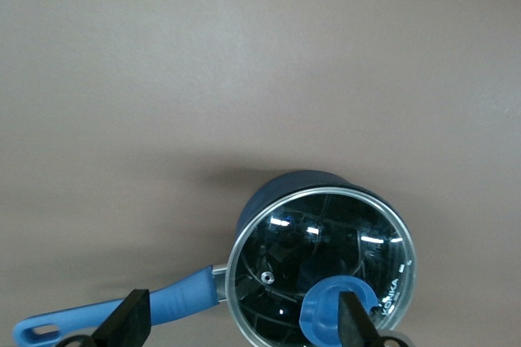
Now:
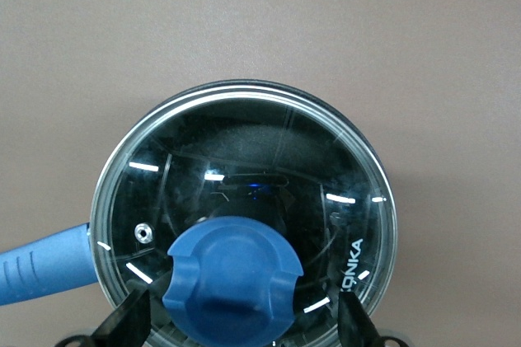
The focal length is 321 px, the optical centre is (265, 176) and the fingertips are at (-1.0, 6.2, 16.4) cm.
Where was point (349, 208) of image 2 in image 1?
[379, 248]
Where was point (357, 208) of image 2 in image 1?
[385, 247]
